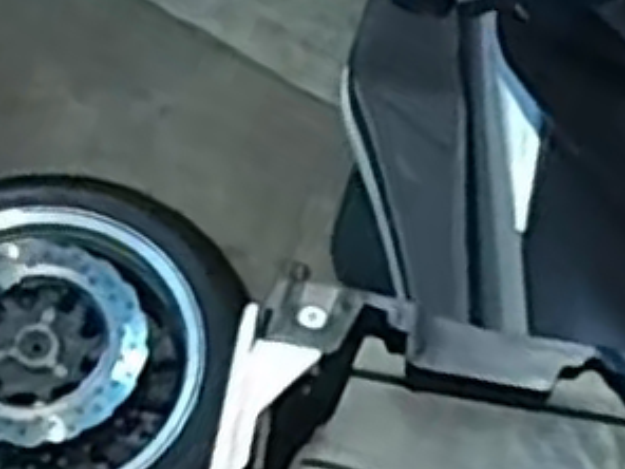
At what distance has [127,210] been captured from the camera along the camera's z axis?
5.214 ft

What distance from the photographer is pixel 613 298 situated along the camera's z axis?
3.504 ft

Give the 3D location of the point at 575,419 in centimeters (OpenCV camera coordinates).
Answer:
(10.9, 7.7, 58.6)

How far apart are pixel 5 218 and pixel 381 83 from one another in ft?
1.621

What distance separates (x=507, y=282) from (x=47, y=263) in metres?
0.651

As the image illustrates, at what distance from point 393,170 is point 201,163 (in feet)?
2.141

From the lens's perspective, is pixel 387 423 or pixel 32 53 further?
pixel 32 53

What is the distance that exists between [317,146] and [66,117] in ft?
1.179

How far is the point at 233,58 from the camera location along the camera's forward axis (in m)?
1.947

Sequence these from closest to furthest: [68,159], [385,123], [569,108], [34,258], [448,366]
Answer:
1. [448,366]
2. [569,108]
3. [385,123]
4. [34,258]
5. [68,159]

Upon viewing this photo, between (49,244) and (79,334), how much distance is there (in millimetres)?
109

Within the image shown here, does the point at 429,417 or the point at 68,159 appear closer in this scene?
the point at 429,417

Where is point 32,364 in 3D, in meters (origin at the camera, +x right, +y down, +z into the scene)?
(-0.311, 0.144, 1.520)

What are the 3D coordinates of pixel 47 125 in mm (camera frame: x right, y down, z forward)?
(-355, -146, 1843)

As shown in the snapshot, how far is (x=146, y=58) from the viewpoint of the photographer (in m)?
1.909

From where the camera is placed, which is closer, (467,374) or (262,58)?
(467,374)

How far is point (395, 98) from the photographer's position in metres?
1.310

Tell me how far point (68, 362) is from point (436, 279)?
477mm

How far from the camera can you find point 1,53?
1.889m

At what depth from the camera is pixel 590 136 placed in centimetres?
105.6

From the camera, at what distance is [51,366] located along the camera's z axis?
4.923 ft

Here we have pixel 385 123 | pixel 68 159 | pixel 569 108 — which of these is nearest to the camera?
pixel 569 108

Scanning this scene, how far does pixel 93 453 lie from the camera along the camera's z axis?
5.160 feet
